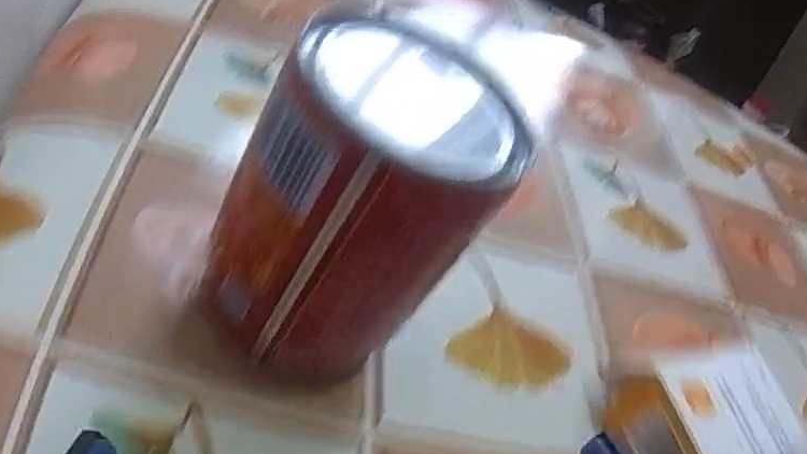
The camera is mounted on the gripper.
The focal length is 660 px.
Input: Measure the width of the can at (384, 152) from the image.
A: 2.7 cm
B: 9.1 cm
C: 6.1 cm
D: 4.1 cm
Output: C
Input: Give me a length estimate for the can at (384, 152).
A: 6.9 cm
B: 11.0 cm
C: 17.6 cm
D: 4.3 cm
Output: B
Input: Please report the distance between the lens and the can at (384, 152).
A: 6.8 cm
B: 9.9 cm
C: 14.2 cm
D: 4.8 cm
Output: C
